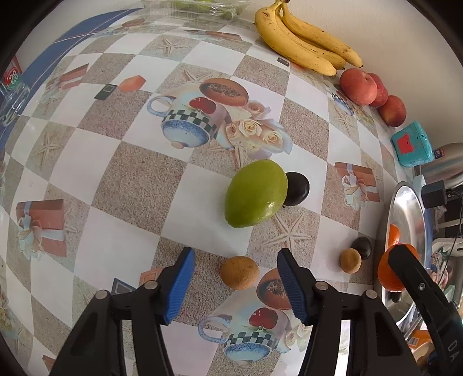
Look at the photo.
In this photo, of the dark plum at (297, 189) and the small brown fruit at (239, 272), the more distant one is the dark plum.
The green mango at (256, 197) is approximately five centimetres in width.
A straight line from the green mango at (256, 197) to the dark plum at (297, 189) would be four centimetres long.
The real width of the small brown fruit at (239, 272) is roughly three centimetres.
